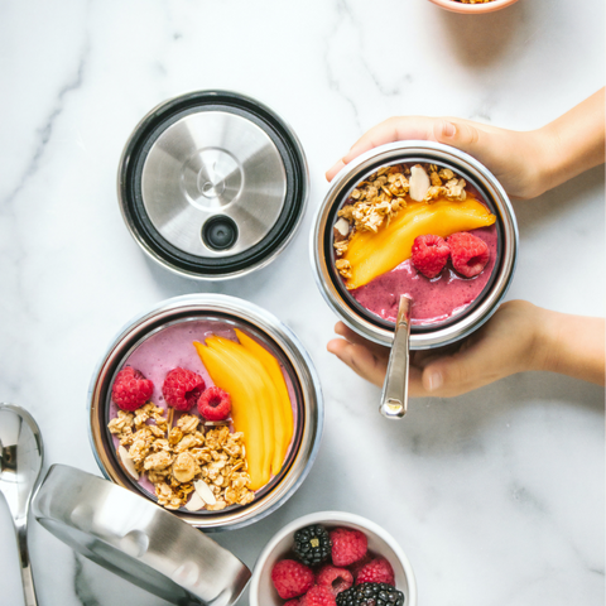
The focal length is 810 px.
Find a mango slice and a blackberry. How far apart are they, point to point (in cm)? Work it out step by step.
Mango slice: at (404, 234), depth: about 40.0 cm
Blackberry: at (312, 544), depth: about 42.7 cm
Gap in the image plane: about 16.8 cm
Depth gap = 42.7 - 40.0 = 2.7 cm
Straight-line distance = sqrt(gap in the image plane^2 + depth gap^2) = sqrt(16.8^2 + 2.7^2) = 17.0 cm
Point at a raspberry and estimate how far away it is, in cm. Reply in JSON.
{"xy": [131, 389], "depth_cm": 40.9}
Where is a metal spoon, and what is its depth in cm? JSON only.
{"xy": [398, 365], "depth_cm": 35.7}
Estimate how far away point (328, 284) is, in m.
0.41
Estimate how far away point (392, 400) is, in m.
0.34
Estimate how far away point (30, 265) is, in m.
0.48
